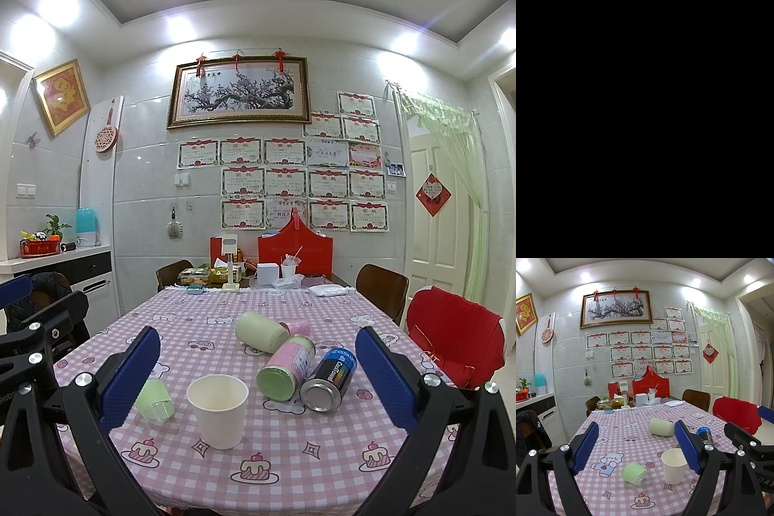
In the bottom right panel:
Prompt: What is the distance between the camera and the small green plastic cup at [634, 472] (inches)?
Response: 9.8 inches

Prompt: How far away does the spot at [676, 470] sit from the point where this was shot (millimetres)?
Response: 226 millimetres

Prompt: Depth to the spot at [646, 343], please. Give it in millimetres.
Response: 1502 millimetres

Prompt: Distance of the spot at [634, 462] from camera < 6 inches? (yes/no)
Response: no

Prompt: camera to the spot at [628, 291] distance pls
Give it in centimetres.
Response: 135.6 centimetres

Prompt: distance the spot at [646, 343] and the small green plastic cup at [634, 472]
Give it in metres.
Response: 1.472 metres

